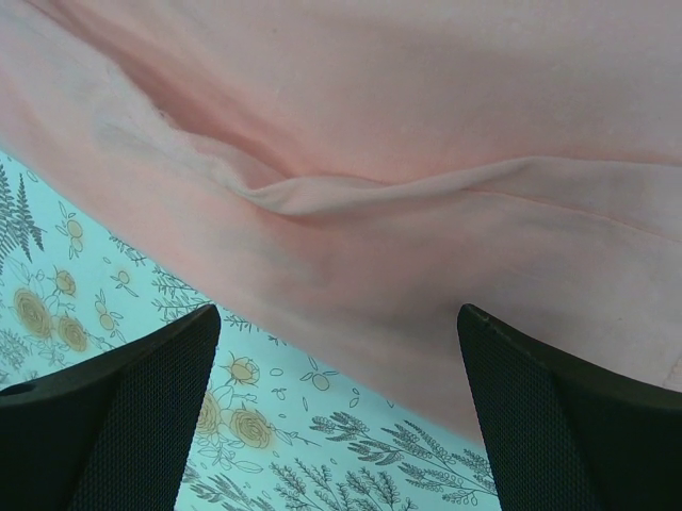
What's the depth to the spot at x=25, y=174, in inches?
Close to 9.8in.
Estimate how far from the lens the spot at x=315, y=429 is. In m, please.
It's about 0.217m away.
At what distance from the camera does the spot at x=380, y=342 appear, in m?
Estimated at 0.183m.
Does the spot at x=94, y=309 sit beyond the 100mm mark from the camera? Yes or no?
Yes
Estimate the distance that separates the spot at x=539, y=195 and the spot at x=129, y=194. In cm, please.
19.3cm or so.
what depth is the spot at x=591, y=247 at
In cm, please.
13.8cm from the camera.
